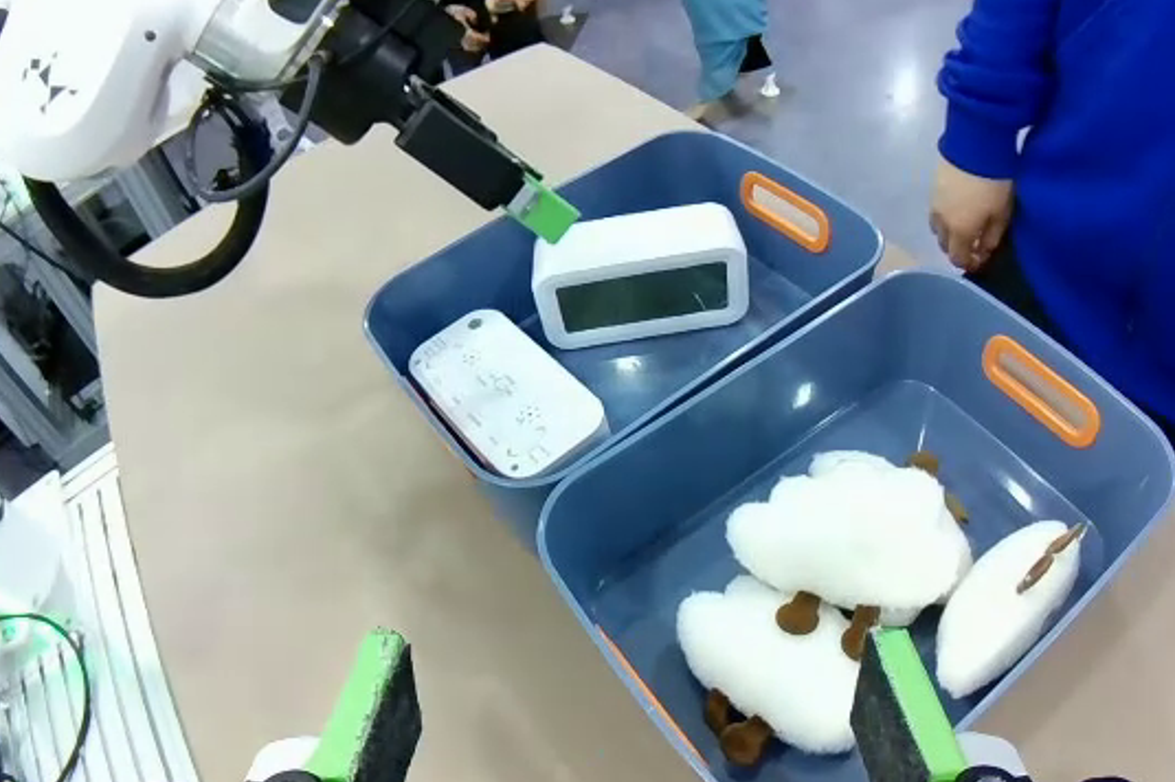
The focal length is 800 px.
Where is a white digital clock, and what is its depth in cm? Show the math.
Pixel: (655, 273)
Edges: (535, 292), (745, 259)
Size in pixels = sqrt((745 - 535)^2 + (292 - 259)^2) = 213 px
True size: about 13.1 cm
Depth = focal length * true size / size in pixels = 800 * 13.1 / 213 = 49.2 cm
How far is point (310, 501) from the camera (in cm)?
50.6
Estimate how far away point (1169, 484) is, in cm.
31.3
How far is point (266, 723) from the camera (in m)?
0.414
